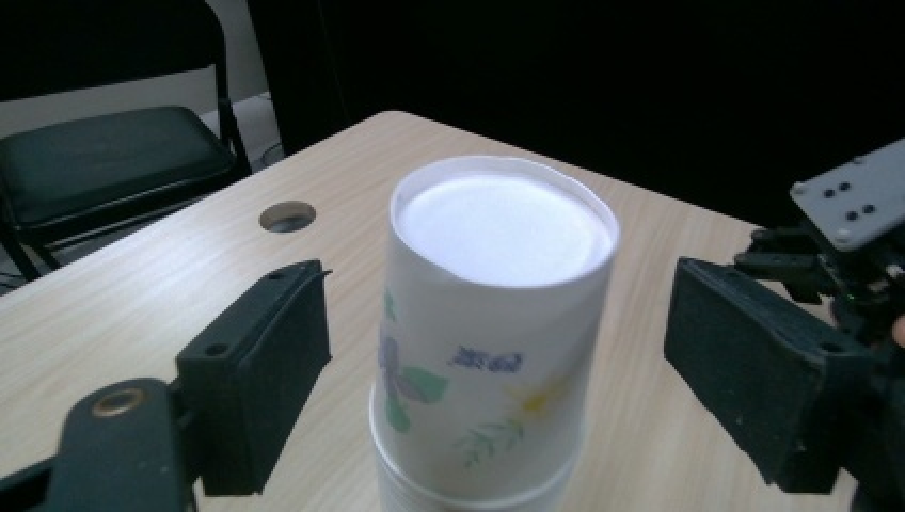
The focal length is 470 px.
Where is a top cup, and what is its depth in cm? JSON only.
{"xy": [491, 321], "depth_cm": 10.2}
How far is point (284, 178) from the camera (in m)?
0.470
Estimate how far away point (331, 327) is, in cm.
32.2
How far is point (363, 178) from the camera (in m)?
0.477
